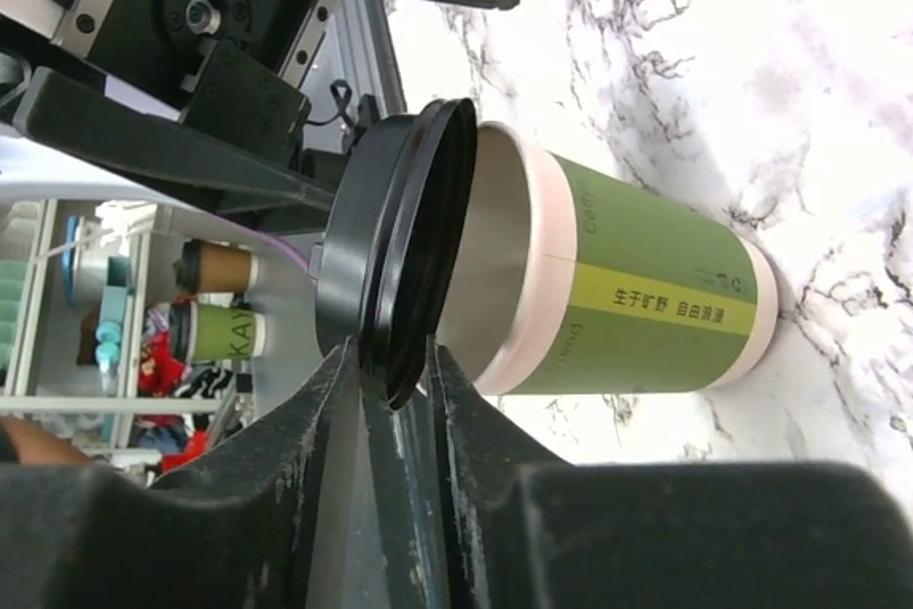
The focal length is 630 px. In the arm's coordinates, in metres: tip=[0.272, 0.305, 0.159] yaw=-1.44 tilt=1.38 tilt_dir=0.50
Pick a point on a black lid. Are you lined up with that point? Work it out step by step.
Black lid: at (393, 232)
Spot straight below the gripper: (539, 369)
Offset right in the image ≈ 0.011 m, after correcting for the viewing angle (in raw pixels, the point is left of the landing spot)
Offset up in the image ≈ 0.027 m
Image right, in the arm's axes = (cos(yaw), sin(yaw)) = (cos(-1.44), sin(-1.44)) = (0.130, -0.991)
Image up, in the arm's axes = (-sin(yaw), cos(yaw)) = (0.991, 0.130)
Move = offset right × image right + offset up × image up = 0.011 × (0.130, -0.991) + 0.027 × (0.991, 0.130) = (0.028, -0.007) m
Goal = tip + move = (0.272, 0.305) + (0.028, -0.007) = (0.300, 0.298) m
Distance to move = √(0.028² + (-0.007)²) = 0.029 m
Lined up (within 0.02 m)? 0.029 ≥ 0.02, so no
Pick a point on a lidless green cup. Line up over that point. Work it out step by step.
Lidless green cup: at (595, 285)
Spot straight below the gripper: (539, 369)
Offset right in the image ≈ 0.020 m
Offset up in the image ≈ 0.019 m
Image right, in the arm's axes = (cos(yaw), sin(yaw)) = (cos(-1.44), sin(-1.44)) = (0.130, -0.991)
Image up, in the arm's axes = (-sin(yaw), cos(yaw)) = (0.991, 0.130)
Move = offset right × image right + offset up × image up = 0.020 × (0.130, -0.991) + 0.019 × (0.991, 0.130) = (0.021, -0.017) m
Goal = tip + move = (0.272, 0.305) + (0.021, -0.017) = (0.293, 0.288) m
Distance to move = √(0.021² + (-0.017)²) = 0.027 m
Lined up before moving (within 0.02 m)? 0.027 ≥ 0.02, so no
